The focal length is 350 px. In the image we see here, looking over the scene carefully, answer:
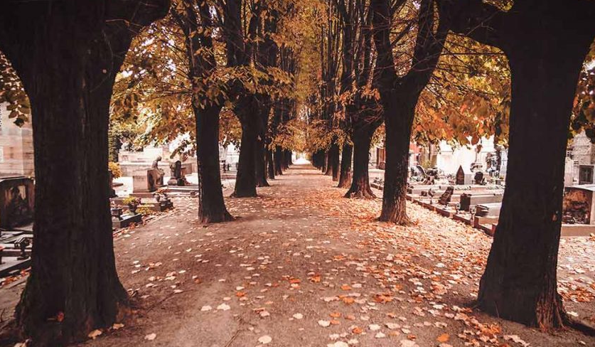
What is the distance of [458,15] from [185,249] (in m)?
6.13

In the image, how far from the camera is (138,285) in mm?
5235

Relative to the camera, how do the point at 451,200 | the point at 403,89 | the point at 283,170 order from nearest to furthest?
the point at 403,89 → the point at 451,200 → the point at 283,170

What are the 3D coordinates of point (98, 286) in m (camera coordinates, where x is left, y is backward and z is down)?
(2.22, -3.90, 1.26)

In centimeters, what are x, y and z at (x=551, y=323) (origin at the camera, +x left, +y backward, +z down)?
(-289, -384, 171)

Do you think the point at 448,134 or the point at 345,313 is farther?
the point at 448,134

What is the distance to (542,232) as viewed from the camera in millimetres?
3801

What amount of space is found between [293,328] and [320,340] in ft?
1.20

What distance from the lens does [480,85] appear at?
9345 millimetres

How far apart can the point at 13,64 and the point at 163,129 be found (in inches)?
329

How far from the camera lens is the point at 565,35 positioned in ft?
11.6

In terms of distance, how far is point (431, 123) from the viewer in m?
9.60

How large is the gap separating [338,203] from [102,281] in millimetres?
9797

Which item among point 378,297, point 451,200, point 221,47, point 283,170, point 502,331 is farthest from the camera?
point 283,170

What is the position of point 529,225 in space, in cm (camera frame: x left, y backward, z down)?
(-261, -384, 59)

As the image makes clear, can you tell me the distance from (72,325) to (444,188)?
17993 millimetres

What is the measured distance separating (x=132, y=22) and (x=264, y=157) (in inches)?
632

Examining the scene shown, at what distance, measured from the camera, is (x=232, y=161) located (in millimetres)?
48340

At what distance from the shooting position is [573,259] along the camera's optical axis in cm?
723

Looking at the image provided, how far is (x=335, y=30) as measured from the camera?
18114mm

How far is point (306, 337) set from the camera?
3.62m

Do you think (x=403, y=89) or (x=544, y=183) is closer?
(x=544, y=183)

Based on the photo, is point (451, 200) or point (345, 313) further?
point (451, 200)
